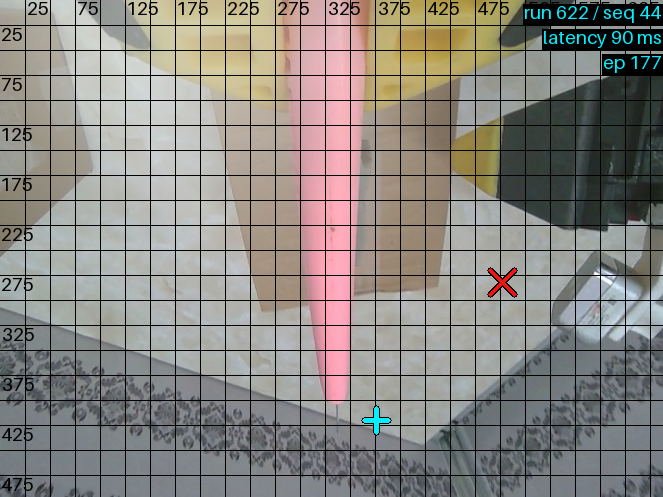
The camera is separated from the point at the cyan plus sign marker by 0.66 metres.
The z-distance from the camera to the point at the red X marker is 0.54 metres.
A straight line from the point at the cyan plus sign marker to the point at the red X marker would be 0.31 metres long.
